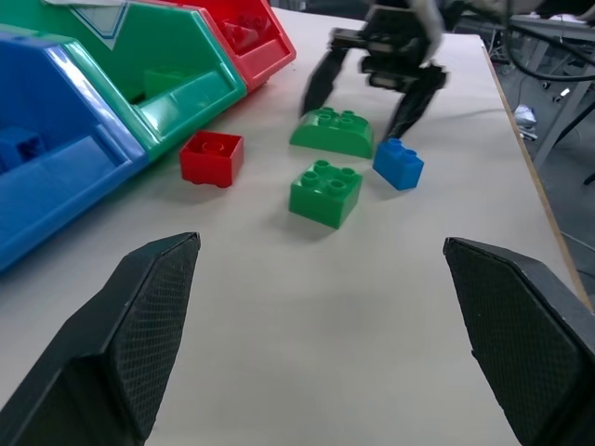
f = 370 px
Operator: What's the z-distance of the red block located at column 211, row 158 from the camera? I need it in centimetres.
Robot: Its depth is about 21.7 cm.
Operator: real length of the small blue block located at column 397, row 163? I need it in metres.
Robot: I'd guess 0.035 m.
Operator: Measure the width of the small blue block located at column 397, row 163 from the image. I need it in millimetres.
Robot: About 25 mm.
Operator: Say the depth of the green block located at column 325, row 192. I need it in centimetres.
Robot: Estimated at 20.2 cm.
